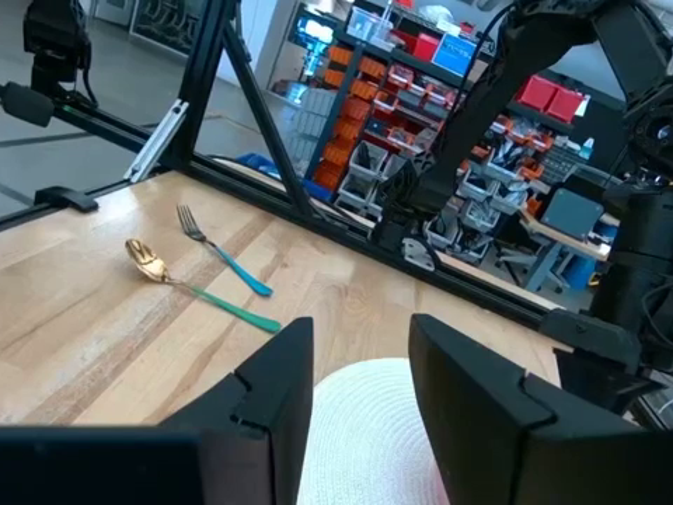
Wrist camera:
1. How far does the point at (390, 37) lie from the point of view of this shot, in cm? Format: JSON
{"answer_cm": 256.7}
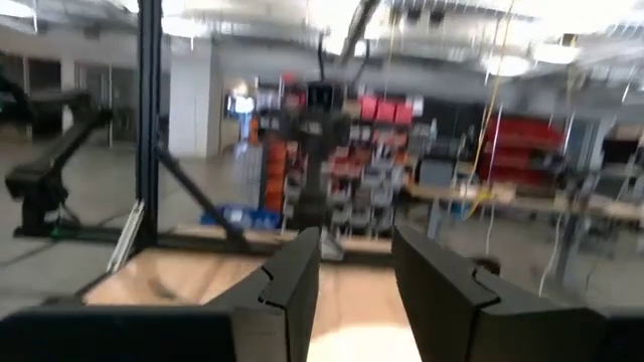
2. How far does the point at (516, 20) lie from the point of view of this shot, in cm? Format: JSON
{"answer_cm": 401.6}
